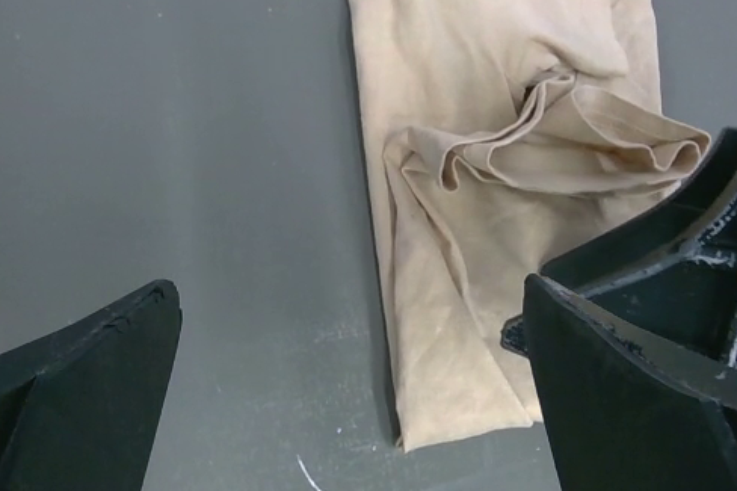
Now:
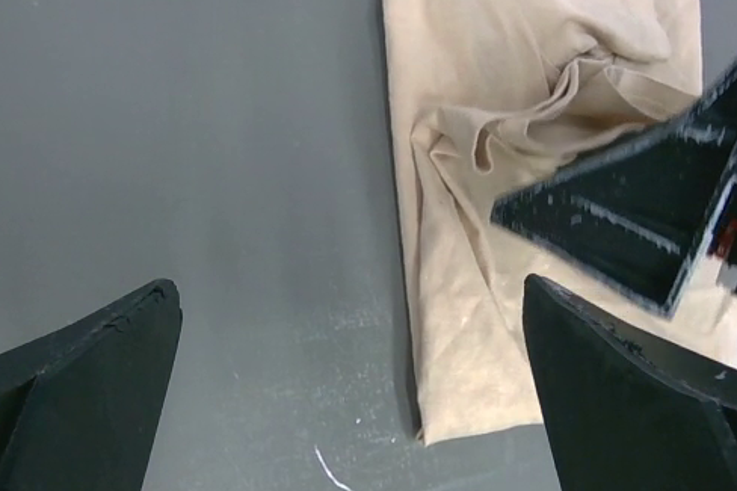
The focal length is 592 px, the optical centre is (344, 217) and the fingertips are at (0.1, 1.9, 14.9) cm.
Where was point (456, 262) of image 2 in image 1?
[430, 273]
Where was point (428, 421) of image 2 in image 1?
[407, 429]
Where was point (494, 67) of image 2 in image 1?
[461, 89]
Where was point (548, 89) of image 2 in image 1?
[515, 110]
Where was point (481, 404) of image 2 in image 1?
[457, 410]
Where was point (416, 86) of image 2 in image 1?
[386, 108]
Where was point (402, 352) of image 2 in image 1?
[380, 362]
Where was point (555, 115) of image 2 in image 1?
[520, 139]
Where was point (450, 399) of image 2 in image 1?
[428, 406]
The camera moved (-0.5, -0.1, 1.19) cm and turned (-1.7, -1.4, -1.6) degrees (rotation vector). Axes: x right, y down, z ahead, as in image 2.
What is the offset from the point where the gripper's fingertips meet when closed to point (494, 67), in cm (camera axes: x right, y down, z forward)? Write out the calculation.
In image 1: (461, 89)
Lens distortion: small, but the parallax is too slight for a reliable depth
Depth ≈ 32.0 cm
Right of the camera = (x - centre x) × depth / focal length = (494 - 344) × 32.0 / 592 = 8.1 cm
Down from the camera = (y - centre y) × depth / focal length = (67 - 217) × 32.0 / 592 = -8.1 cm
Offset = (right, down, depth) - fingertips = (8.1, -8.1, 32.0) - (0.1, 1.9, 14.9) = (8.0, -10.0, 17.1) cm
If I closed now, would that point be between the fingertips? no
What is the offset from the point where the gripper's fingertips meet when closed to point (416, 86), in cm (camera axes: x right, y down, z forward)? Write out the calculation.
In image 1: (386, 108)
Lens distortion: small
Corrected for the turn = (386, 108) rotated by (1.7, 1.4, 1.6) degrees = (404, 91)
Parallax in x = 404 - 416 = -12 px
Pixels from centre = 404 - 344 = 60 px
Depth = (focal length × move right - pixels from centre × move ahead) / parallax = (592 × (-0.5) - 60 × 1.19) / (-12) = (-296 - 71.4) / (-12) = -367.4 / (-12) = 30.6 cm
Right of the camera = (x - centre x) × depth / focal length = (416 - 344) × 30.6 / 592 = 3.7 cm
Down from the camera = (y - centre y) × depth / focal length = (86 - 217) × 30.6 / 592 = -6.8 cm
Offset = (right, down, depth) - fingertips = (3.7, -6.8, 30.6) - (0.1, 1.9, 14.9) = (3.6, -8.7, 15.7) cm
If I closed now, would that point be between the fingertips? no
